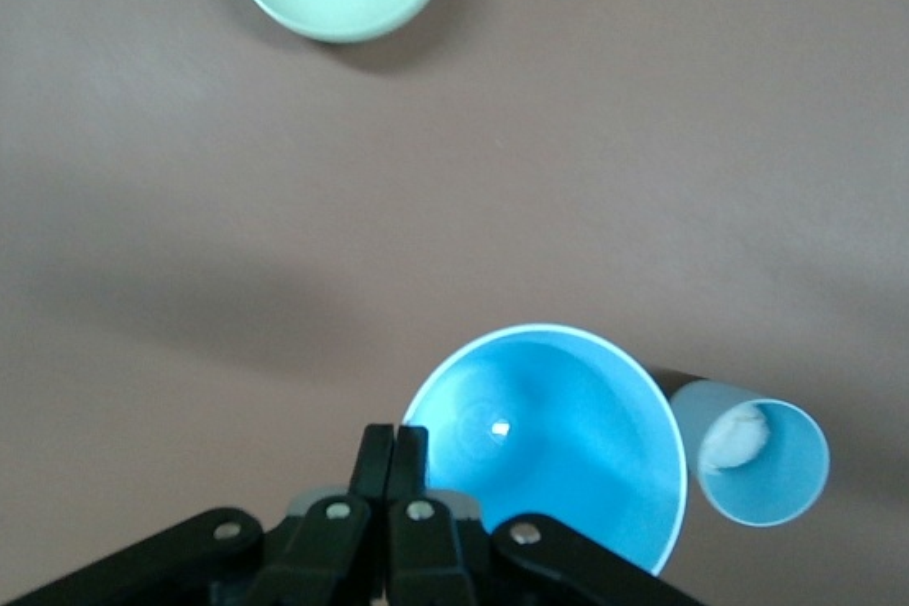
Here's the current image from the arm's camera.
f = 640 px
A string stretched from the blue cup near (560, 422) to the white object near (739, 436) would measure 260 millimeters.
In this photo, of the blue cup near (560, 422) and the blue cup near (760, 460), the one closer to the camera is the blue cup near (560, 422).
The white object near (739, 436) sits 410 millimeters from the camera.
